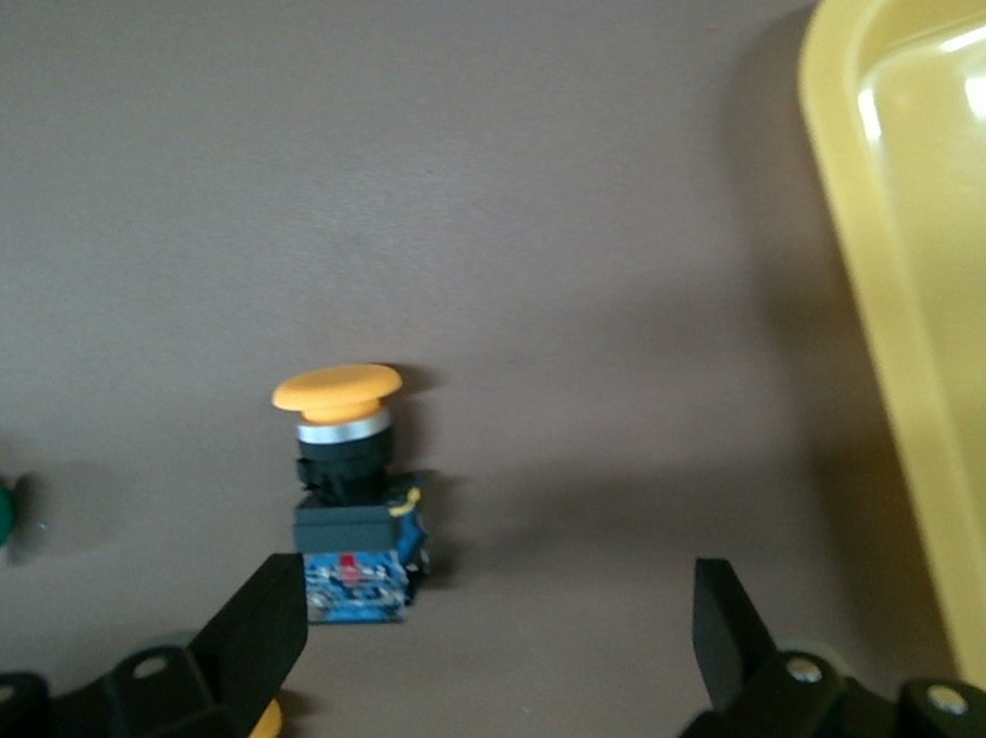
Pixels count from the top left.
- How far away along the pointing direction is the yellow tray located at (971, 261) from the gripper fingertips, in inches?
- approx. 1.8 inches
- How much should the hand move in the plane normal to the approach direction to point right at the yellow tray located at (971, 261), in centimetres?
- right 14.1 centimetres, up 7.6 centimetres
